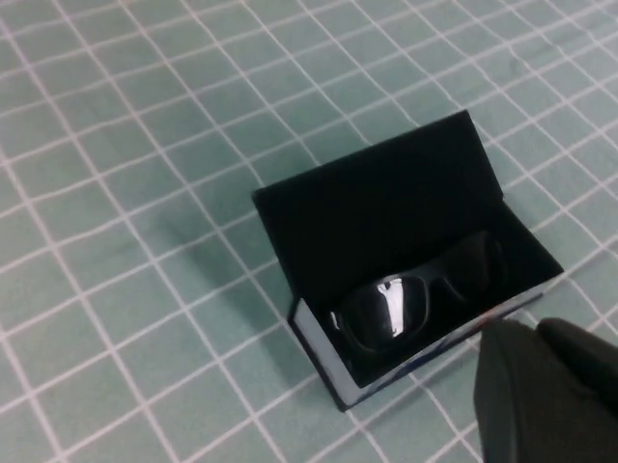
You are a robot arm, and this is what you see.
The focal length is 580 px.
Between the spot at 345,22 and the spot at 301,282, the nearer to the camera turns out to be the spot at 301,282.
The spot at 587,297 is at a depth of 15.6 in.
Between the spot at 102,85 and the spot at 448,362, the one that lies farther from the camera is the spot at 102,85.
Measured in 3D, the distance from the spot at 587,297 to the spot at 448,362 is 4.5 in.
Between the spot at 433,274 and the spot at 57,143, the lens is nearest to the spot at 433,274.
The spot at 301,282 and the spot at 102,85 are 10.0 in apart.
